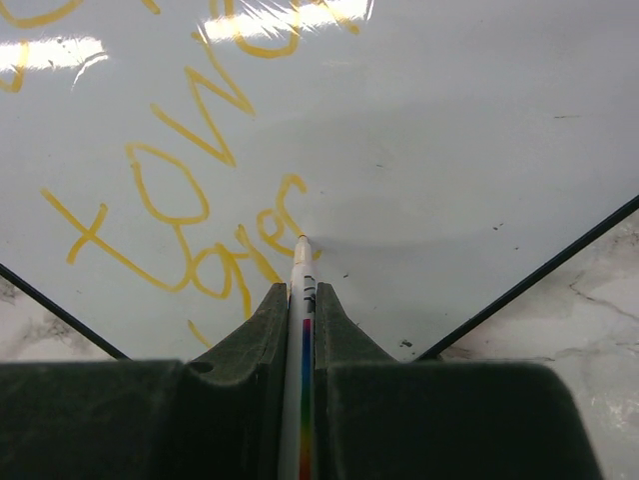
Out of the spot at pixel 242,233 and the spot at pixel 215,427, which one is the farther away? spot at pixel 242,233
Report the depth value at the spot at pixel 298,326. Measure in inches. Digits only. 4.7
What's the z-distance of the spot at pixel 390,297 from the camera (inches)? Digits only. 7.9
Between the spot at pixel 605,309 and the spot at pixel 591,82, which is nearer the lens? spot at pixel 591,82
From this vantage point, how far off is the spot at pixel 521,45 (inches)? Digits only. 6.2
how far the spot at pixel 605,309 from the spot at pixel 390,297
Measure in inches. Digits only. 4.4
